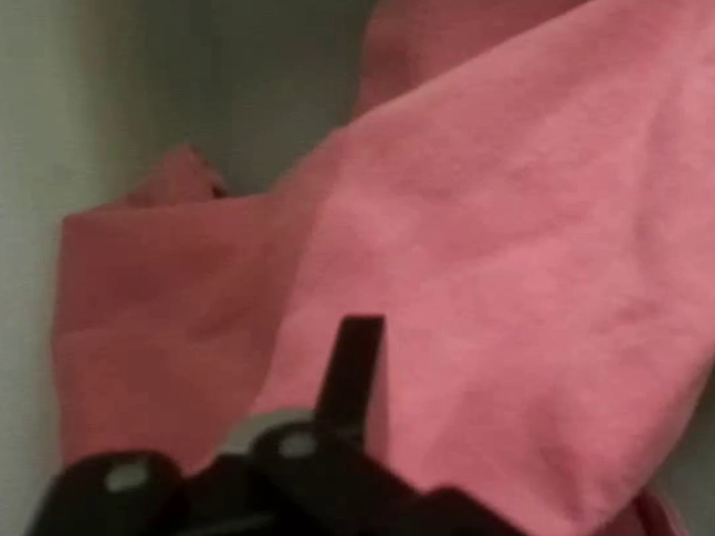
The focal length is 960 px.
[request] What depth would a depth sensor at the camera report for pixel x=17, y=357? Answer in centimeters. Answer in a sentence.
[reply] The estimated depth of pixel x=17, y=357 from the camera is 19.7 centimetres.
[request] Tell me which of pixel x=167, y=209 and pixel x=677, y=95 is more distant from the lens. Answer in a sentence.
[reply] Of pixel x=167, y=209 and pixel x=677, y=95, the more distant from the viewpoint is pixel x=167, y=209.
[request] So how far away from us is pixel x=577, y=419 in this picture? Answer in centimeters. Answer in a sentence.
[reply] Seen from the camera, pixel x=577, y=419 lies at a depth of 15.0 centimetres.
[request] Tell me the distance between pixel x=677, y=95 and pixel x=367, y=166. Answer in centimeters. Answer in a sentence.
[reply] Pixel x=677, y=95 and pixel x=367, y=166 sit about 5.9 centimetres from each other.
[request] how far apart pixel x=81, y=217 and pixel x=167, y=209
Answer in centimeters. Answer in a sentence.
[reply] The straight-line distance between pixel x=81, y=217 and pixel x=167, y=209 is 1.8 centimetres.
